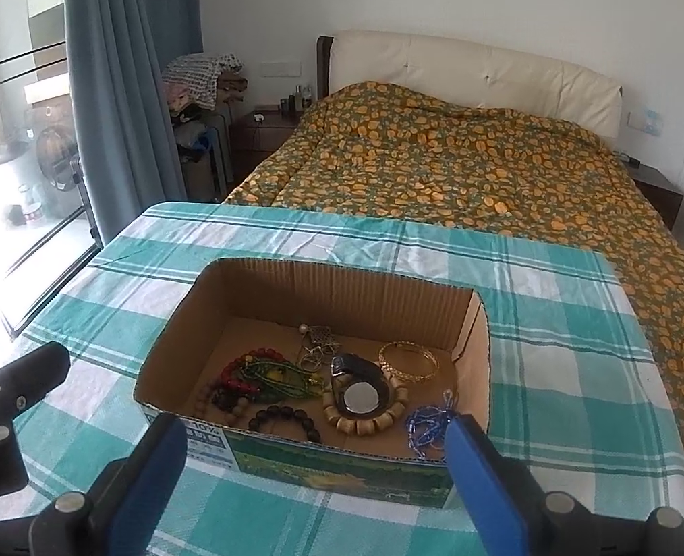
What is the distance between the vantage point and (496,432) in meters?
0.374

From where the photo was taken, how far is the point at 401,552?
281 mm

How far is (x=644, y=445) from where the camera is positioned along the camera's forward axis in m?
0.339

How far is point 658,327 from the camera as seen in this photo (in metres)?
0.890

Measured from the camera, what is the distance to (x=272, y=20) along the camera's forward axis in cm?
211.8

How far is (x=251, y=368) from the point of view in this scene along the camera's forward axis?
40.9cm

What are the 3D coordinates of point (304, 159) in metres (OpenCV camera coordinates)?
(-0.156, -0.510, 1.729)

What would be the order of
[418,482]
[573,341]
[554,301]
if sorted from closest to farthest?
1. [418,482]
2. [573,341]
3. [554,301]

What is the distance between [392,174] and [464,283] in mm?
1111

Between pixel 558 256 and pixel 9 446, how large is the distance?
0.730 metres

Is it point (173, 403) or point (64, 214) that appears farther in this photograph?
point (64, 214)

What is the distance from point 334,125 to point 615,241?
53.92 inches

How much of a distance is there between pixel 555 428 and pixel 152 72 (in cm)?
198.6

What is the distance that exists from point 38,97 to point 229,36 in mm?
1301

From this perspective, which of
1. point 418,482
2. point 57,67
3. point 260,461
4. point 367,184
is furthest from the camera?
point 57,67

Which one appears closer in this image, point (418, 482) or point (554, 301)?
point (418, 482)

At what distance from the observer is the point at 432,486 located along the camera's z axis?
0.288m

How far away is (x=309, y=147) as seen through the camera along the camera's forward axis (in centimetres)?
183.6

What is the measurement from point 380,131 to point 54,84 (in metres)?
1.989

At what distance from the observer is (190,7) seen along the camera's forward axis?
81.27 inches

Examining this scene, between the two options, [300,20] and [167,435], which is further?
[300,20]

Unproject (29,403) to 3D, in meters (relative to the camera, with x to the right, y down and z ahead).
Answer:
(-0.112, 0.044, 0.112)

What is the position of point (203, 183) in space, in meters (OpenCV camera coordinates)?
(-0.792, -0.557, 2.260)
